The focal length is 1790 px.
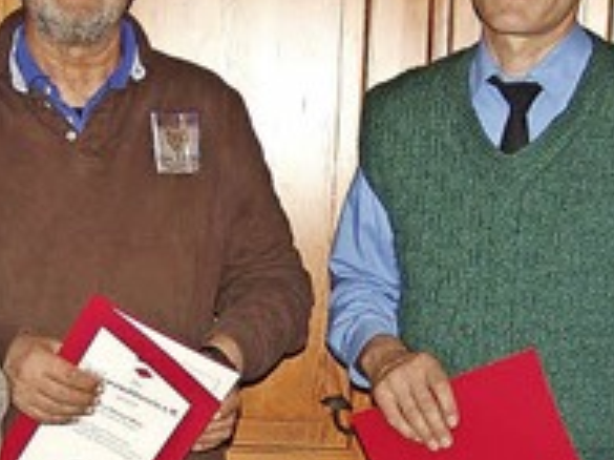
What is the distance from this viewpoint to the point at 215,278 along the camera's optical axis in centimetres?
320

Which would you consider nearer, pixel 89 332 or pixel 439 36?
pixel 89 332

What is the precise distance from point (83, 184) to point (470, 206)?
0.67m

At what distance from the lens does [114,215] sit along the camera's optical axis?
3.11 metres

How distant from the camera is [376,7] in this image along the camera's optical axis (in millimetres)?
3665

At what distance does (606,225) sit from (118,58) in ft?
3.09

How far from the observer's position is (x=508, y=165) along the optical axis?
2.97m

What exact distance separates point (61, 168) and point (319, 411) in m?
0.93

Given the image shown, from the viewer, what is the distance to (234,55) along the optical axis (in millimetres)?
3717

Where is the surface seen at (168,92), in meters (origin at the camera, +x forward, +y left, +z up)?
(3.24, 0.25, 0.25)

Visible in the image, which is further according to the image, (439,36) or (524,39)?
(439,36)

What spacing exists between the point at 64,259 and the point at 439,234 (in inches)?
25.1

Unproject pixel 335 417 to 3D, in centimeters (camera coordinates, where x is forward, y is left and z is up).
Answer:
(366, -6, -38)

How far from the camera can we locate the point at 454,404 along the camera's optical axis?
2.88 metres

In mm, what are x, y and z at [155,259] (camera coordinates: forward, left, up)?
(3122, 259, -52)

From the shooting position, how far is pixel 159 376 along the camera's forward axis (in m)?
2.96

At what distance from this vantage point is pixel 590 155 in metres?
2.95

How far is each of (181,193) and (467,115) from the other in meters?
0.52

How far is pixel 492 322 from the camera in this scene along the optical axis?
2956 mm

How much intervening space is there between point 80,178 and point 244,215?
0.31m

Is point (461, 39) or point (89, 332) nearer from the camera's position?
point (89, 332)
